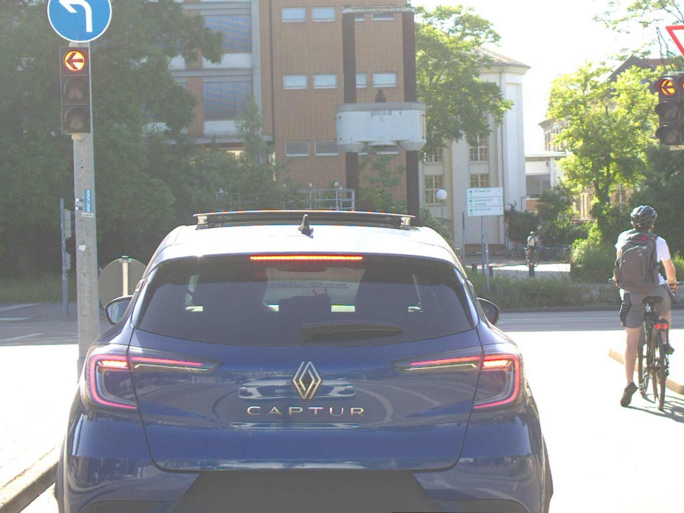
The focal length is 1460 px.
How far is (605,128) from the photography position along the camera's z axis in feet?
249

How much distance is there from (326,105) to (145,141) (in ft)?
90.0

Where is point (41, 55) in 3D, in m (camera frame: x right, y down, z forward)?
(-10.33, -6.86, 50.46)

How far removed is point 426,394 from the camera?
16.0 ft

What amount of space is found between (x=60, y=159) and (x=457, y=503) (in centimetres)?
4774

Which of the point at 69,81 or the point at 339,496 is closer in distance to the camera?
the point at 339,496

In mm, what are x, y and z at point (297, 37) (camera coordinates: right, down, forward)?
(-2426, -11807, 79422)

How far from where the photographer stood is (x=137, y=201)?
5348 cm

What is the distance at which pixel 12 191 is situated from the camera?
169 ft

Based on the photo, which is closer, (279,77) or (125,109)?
(125,109)

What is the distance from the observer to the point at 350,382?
4881 mm

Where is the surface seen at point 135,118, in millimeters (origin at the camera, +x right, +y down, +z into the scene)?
(-7579, -5042, 53907)

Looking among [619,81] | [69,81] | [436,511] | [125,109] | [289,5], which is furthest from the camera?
[289,5]

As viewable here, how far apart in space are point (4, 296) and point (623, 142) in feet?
120

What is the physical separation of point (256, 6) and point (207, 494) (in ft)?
249

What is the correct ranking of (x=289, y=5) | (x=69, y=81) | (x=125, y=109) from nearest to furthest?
(x=125, y=109)
(x=69, y=81)
(x=289, y=5)

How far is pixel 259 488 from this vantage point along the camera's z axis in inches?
191

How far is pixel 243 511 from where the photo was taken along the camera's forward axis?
4992 millimetres

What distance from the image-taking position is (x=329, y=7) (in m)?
79.5

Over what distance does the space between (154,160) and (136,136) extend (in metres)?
1.07

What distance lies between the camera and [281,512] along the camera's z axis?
480 centimetres

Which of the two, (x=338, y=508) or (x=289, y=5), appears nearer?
(x=338, y=508)

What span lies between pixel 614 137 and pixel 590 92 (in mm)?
4252
